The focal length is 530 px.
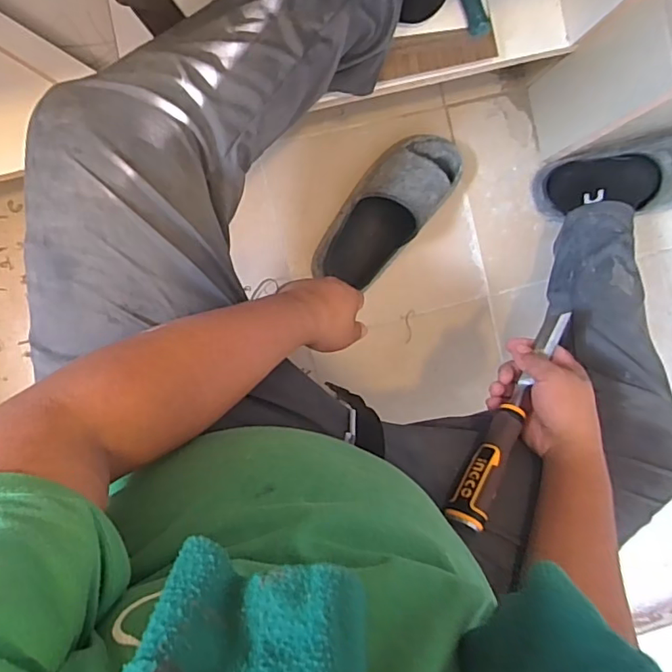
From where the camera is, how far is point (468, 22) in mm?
644

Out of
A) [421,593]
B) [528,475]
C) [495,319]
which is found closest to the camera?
[421,593]

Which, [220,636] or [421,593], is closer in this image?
[220,636]

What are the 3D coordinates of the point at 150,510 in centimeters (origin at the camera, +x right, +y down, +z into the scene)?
(-11.8, 11.1, 32.7)

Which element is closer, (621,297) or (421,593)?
(421,593)

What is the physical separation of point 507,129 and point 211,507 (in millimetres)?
776

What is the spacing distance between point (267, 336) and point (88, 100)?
0.769ft

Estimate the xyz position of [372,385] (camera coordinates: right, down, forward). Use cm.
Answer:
(5.4, 7.9, 82.0)

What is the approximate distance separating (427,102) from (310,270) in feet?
1.051

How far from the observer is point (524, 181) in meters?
0.860

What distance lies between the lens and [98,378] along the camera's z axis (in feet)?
1.075

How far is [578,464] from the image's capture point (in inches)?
19.07

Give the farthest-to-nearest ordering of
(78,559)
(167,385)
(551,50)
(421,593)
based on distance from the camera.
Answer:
(551,50)
(167,385)
(421,593)
(78,559)

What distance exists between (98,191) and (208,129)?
12.1 centimetres

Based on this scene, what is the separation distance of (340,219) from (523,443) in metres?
0.419

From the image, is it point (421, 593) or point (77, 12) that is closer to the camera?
point (421, 593)

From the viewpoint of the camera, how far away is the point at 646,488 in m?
0.536

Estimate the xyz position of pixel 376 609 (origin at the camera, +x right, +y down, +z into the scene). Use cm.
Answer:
(2.0, 13.8, 26.3)

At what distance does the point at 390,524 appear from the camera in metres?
0.330

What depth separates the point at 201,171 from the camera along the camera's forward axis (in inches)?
18.77

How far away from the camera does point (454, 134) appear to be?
2.770ft

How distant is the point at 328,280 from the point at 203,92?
0.210 metres

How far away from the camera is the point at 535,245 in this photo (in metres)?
0.862
